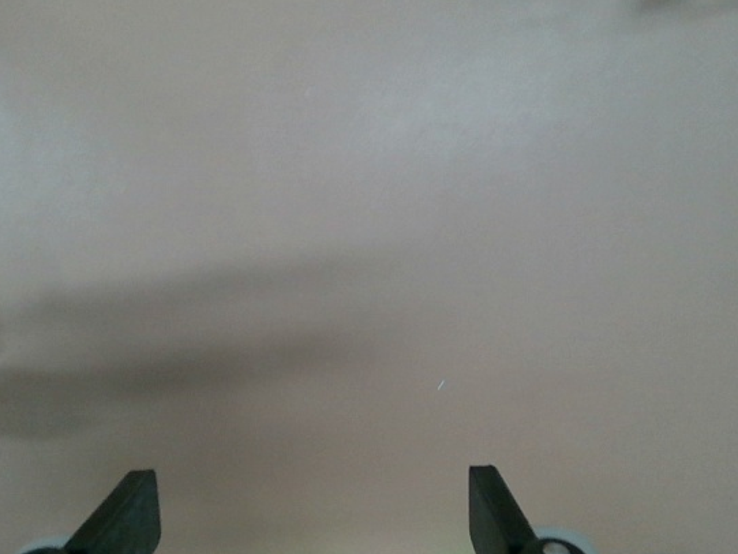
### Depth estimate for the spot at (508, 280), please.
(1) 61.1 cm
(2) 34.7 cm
(1) 61.1 cm

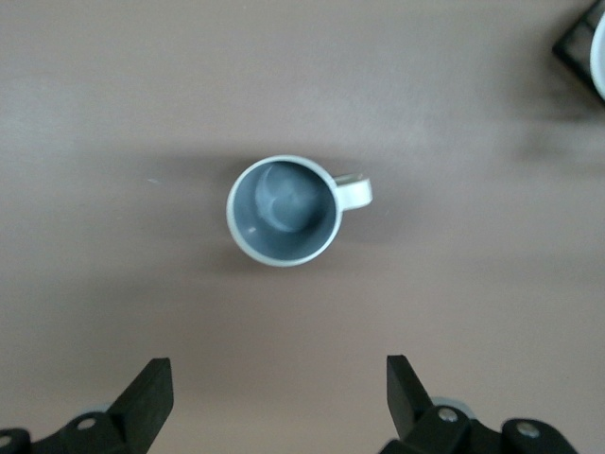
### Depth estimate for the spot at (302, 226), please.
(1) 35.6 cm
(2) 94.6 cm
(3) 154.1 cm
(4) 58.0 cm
(1) 35.6 cm

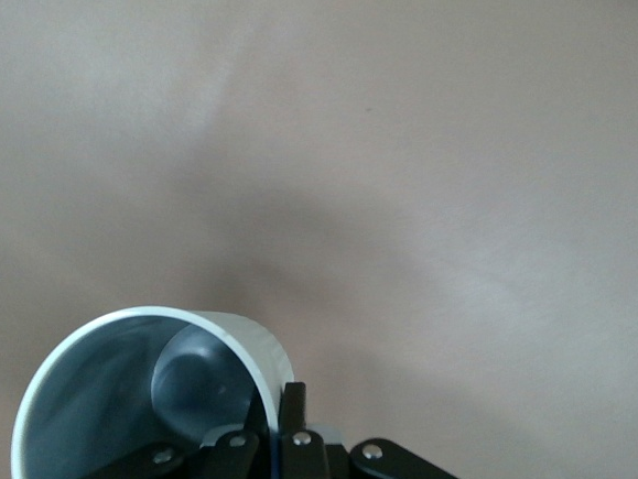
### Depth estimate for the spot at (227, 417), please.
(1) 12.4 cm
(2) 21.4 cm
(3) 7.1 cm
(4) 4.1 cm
(2) 21.4 cm

